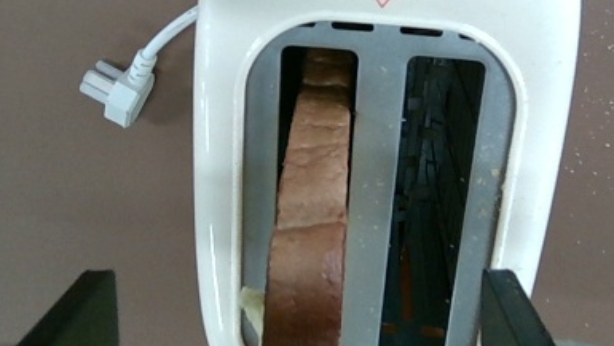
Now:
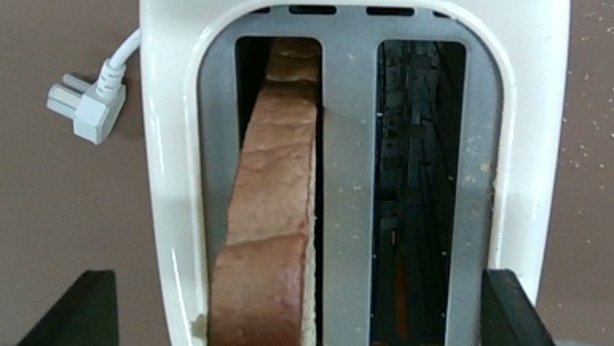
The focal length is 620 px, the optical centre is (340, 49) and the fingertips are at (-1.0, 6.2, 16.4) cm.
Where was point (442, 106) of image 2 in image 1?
[452, 110]
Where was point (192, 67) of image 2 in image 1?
[242, 72]
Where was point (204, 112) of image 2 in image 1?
[250, 111]
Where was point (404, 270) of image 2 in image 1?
[409, 259]
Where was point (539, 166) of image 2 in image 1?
[543, 174]
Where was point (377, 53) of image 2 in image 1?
[406, 67]
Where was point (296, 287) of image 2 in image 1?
[338, 268]
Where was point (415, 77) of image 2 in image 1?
[429, 82]
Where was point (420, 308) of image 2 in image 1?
[423, 294]
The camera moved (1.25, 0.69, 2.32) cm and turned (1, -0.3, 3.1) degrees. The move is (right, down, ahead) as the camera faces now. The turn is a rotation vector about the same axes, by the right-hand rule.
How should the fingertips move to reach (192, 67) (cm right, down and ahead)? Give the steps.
Same point in image 1: (242, 72)
Lens distortion: small
Corrected for the turn = (242, 72) rotated by (-1, 0.3, -3.1) degrees = (247, 88)
Shift in x = 247 - 192 = 55 px
Pixels from centre = 247 - 340 = -93 px
Depth = (focal length * move right - pixels from centre * move ahead) / shift = (620 * 1.25 - (-93) * 2.32) / 55 = (775 - (-215.76)) / 55 = 990.76 / 55 = 18.0 cm
Right of the camera = (x - centre x) * depth / focal length = (192 - 340) * 18.0 / 620 = -4.3 cm
Down from the camera = (y - centre y) * depth / focal length = (67 - 49) * 18.0 / 620 = 0.5 cm
From the fingertips = (right, down, depth) - fingertips = (-4.3, 0.5, 18.0) - (-1.0, 6.2, 16.4) = (-3.3, -5.7, 1.6) cm
Would the fingertips close on that exact spot? no
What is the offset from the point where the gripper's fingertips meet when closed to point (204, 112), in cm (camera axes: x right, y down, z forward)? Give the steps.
Same point in image 1: (250, 111)
Lens distortion: small
Corrected for the turn = (250, 111) rotated by (-1, 0.3, -3.1) degrees = (257, 127)
Shift in x = 257 - 204 = 53 px
Pixels from centre = 257 - 340 = -83 px
Depth = (focal length * move right - pixels from centre * move ahead) / shift = (620 * 1.25 - (-83) * 2.32) / 53 = (775 - (-192.56)) / 53 = 967.56 / 53 = 18.3 cm
Right of the camera = (x - centre x) * depth / focal length = (204 - 340) * 18.3 / 620 = -4.0 cm
Down from the camera = (y - centre y) * depth / focal length = (112 - 49) * 18.3 / 620 = 1.9 cm
From the fingertips = (right, down, depth) - fingertips = (-4.0, 1.9, 18.3) - (-1.0, 6.2, 16.4) = (-3.0, -4.3, 1.9) cm
Would the fingertips close on that exact spot? no
